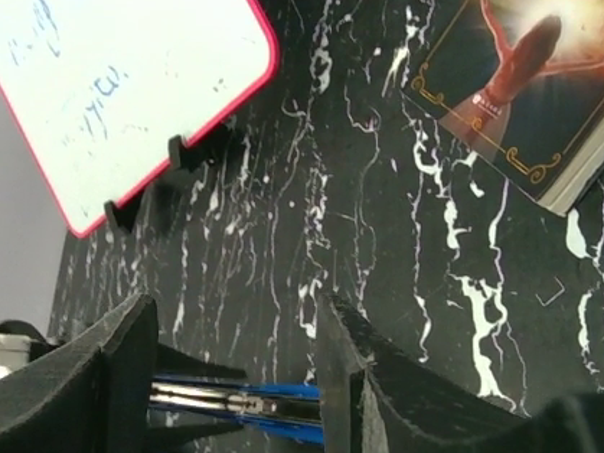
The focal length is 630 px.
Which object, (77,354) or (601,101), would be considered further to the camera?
(601,101)

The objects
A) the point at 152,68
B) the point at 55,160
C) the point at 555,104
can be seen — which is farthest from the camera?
the point at 55,160

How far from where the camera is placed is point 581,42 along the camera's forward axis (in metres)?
0.30

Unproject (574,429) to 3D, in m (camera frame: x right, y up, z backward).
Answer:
(0.015, -0.011, -0.035)

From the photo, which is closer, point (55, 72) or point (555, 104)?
point (555, 104)

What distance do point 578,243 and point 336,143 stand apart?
0.20 m

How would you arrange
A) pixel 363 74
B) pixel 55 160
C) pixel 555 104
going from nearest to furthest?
1. pixel 555 104
2. pixel 363 74
3. pixel 55 160

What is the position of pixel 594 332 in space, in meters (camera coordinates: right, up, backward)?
(0.125, -0.046, -0.275)

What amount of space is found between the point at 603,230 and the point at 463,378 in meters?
0.10

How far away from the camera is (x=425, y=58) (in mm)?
405

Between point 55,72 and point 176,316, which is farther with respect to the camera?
point 55,72

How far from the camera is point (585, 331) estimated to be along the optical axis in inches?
10.95

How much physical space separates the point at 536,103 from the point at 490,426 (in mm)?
264

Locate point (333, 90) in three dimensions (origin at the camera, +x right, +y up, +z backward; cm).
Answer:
(2.3, 10.2, -47.4)

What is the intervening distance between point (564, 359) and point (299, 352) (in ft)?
0.61

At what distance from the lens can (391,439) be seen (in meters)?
0.07

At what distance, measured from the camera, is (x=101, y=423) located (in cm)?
9.6

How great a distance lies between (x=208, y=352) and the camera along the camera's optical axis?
512mm

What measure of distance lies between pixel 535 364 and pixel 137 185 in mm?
431

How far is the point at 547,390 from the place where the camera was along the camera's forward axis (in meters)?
0.28

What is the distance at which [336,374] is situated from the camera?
111 millimetres

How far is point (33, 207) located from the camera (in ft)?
3.01

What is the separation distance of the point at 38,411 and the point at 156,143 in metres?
0.51
